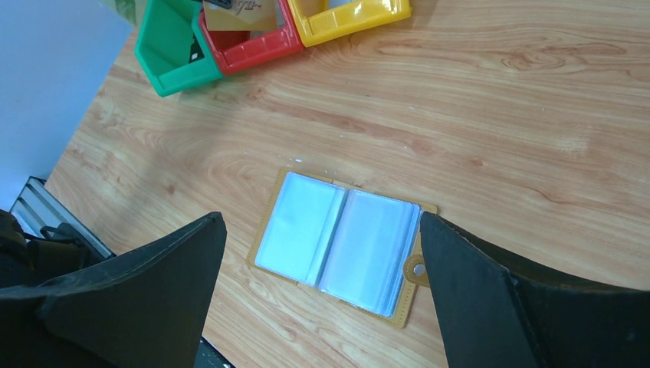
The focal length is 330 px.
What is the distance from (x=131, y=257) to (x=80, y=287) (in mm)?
26

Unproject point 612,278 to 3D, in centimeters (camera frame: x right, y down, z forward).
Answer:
(18.9, 6.3, 21.1)

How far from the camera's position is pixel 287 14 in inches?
13.95

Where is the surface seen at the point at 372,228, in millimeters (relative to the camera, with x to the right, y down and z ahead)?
(44, 40, 283)

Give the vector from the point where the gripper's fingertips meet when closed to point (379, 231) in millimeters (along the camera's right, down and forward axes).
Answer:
(55, 24, 131)

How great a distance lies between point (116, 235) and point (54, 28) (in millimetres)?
419

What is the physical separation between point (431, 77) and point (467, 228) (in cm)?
14.8

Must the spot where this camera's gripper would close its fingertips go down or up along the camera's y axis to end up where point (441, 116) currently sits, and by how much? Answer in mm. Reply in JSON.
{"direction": "up", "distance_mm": 78}

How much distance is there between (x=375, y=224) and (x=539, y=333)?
21.8 centimetres

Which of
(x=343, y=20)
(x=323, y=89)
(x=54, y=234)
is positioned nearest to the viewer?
(x=343, y=20)

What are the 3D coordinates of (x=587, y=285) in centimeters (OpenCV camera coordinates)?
(5.5, 2.1, 6.7)

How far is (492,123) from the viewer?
0.28 meters

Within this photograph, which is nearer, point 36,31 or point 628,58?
point 628,58

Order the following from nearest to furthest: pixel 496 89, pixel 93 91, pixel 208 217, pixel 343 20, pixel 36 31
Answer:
pixel 208 217 → pixel 496 89 → pixel 343 20 → pixel 36 31 → pixel 93 91

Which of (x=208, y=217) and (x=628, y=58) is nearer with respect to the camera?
(x=208, y=217)

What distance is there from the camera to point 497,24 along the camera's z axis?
0.30 meters

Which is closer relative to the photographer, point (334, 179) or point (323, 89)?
point (334, 179)

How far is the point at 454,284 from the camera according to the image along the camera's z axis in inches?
4.27

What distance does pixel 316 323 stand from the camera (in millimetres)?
292

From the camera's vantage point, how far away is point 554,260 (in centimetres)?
22.8

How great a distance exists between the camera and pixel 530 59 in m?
0.28

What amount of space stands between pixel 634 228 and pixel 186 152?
46.2 centimetres

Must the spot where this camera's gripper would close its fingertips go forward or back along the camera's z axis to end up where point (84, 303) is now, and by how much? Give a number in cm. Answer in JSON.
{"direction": "back", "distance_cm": 8.6}

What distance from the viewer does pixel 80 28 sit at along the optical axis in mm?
614

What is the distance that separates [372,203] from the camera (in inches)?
11.44

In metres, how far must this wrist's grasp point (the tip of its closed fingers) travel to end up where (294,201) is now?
0.17

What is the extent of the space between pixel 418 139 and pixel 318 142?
105mm
